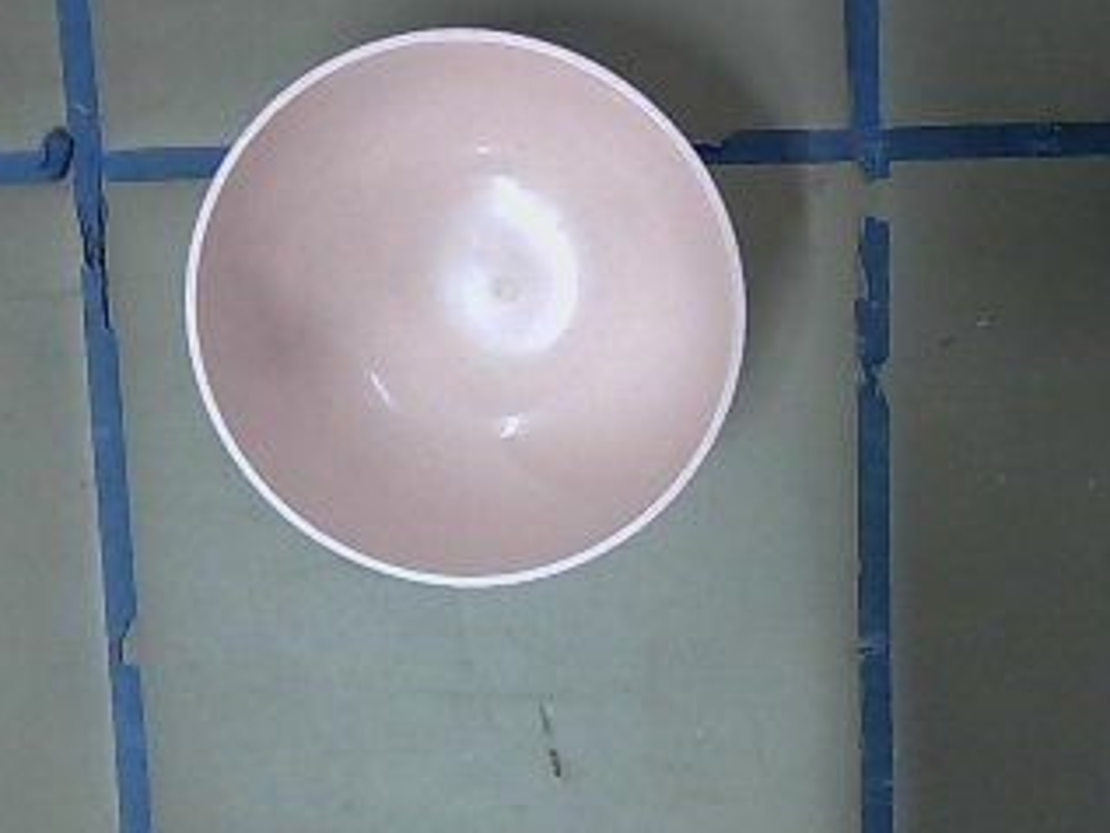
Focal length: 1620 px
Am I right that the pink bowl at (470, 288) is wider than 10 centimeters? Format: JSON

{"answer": true}

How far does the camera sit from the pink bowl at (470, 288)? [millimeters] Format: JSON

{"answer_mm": 487}

